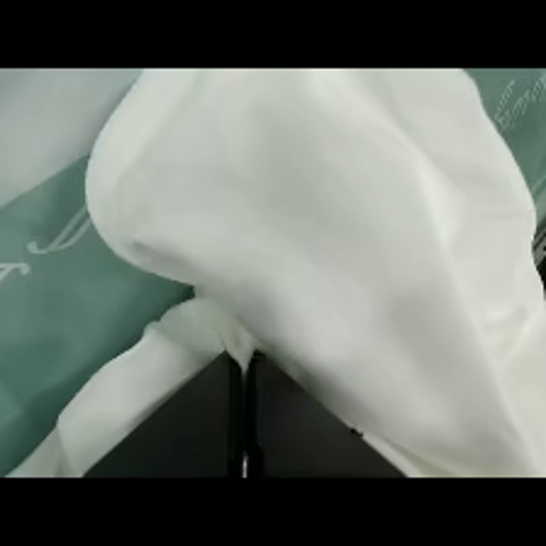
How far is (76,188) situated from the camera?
0.587 feet

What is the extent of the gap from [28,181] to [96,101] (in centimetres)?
3.1

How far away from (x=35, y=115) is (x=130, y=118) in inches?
1.26

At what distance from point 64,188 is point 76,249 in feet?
0.067

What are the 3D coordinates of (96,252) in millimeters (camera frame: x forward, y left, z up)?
(191, 51, 10)

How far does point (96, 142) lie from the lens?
0.179m

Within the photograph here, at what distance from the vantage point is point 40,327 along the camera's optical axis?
0.186 m

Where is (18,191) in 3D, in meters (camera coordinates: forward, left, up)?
(0.166, 0.067, 0.026)

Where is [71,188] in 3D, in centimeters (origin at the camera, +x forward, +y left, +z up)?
(17.8, 5.5, 2.9)

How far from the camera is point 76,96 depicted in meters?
0.169

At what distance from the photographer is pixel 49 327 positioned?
18.9cm

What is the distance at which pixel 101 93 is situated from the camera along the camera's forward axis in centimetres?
17.4

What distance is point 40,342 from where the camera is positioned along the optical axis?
188mm

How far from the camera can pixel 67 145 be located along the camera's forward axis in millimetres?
172

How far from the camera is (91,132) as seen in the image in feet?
0.579
